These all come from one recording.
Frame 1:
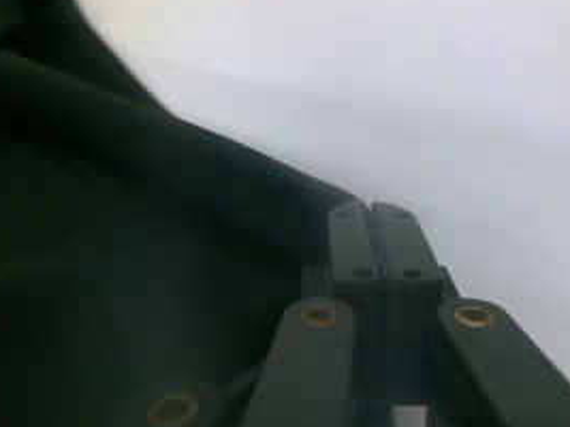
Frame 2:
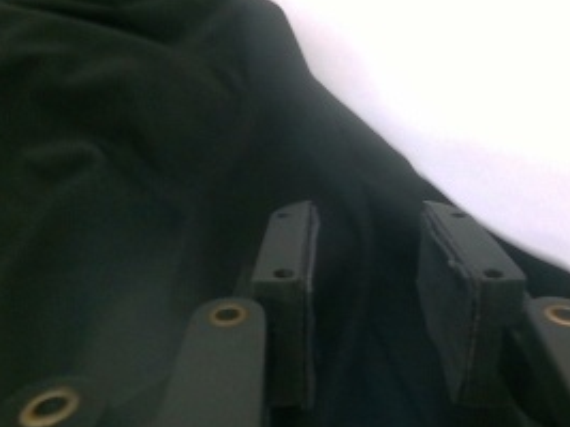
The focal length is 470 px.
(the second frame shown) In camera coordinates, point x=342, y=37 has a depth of 21.1 centimetres.
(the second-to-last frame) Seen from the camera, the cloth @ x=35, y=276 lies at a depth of 13.2 centimetres.
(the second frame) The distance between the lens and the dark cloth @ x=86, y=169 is 17.3 centimetres.
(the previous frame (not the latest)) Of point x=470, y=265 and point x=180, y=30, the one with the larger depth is point x=180, y=30.
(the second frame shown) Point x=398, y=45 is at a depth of 20.3 centimetres.
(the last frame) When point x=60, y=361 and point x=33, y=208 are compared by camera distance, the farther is point x=33, y=208.
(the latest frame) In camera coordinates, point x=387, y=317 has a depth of 12.6 centimetres.
